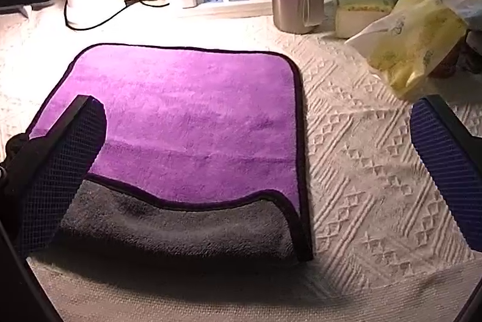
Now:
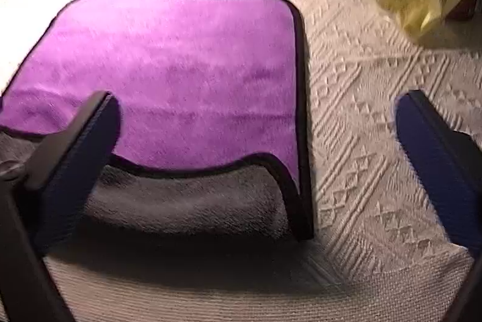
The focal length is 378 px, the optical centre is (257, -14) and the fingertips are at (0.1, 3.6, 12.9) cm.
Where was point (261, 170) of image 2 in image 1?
[268, 204]
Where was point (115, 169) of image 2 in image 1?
[140, 202]
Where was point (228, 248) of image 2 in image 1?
[241, 268]
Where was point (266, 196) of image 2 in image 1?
[274, 225]
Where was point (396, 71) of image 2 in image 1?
[383, 123]
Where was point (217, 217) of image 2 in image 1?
[233, 241]
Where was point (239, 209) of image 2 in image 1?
[251, 235]
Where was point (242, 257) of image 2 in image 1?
[253, 276]
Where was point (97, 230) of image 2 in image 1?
[127, 253]
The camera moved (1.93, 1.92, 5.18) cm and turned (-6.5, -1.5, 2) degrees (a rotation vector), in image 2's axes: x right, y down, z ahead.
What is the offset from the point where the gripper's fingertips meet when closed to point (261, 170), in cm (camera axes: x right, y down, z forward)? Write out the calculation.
Same point in image 1: (268, 204)
Lens distortion: too large to triangulate
Depth by eye ~ 23.0 cm
Right of the camera ~ 0.2 cm
Down from the camera ~ 12.1 cm
From the fingertips = (right, down, depth) - fingertips = (0.2, 12.1, 23.0) - (0.1, 3.6, 12.9) = (0.1, 8.5, 10.1) cm
Between the fingers? no
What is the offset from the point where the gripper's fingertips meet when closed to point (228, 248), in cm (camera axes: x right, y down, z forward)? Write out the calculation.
Same point in image 1: (241, 268)
Lens distortion: too large to triangulate
Depth by eye ~ 19.0 cm
Right of the camera ~ -1.8 cm
Down from the camera ~ 16.0 cm
From the fingertips = (right, down, depth) - fingertips = (-1.8, 16.0, 19.0) - (0.1, 3.6, 12.9) = (-1.9, 12.4, 6.1) cm
Between the fingers? no
